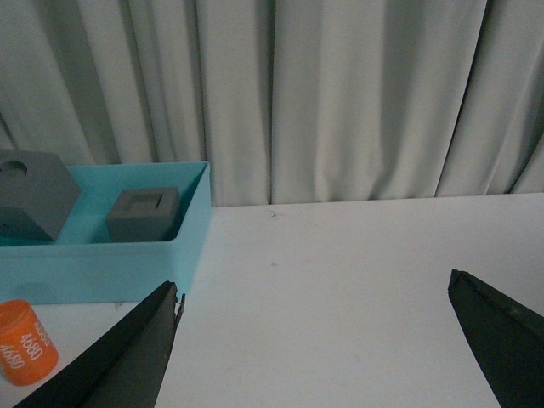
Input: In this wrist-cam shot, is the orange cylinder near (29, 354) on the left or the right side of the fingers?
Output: left
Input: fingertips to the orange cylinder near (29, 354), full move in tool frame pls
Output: 25.5 centimetres to the left, 22.9 centimetres down, 14.3 centimetres forward
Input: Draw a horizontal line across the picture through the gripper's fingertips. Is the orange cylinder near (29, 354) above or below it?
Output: Below
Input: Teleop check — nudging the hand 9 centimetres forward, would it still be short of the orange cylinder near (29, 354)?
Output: Yes
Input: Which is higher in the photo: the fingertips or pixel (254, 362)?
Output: The fingertips
